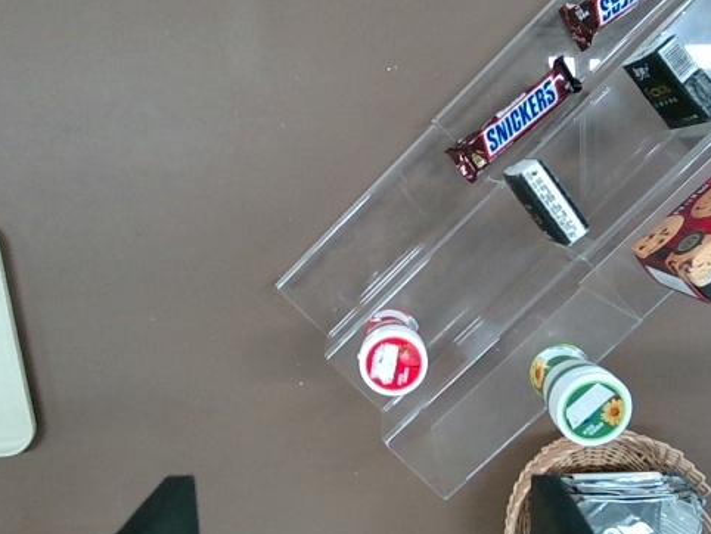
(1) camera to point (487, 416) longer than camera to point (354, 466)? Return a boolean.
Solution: false
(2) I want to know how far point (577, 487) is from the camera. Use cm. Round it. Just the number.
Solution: 59
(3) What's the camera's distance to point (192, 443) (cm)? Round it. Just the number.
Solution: 63
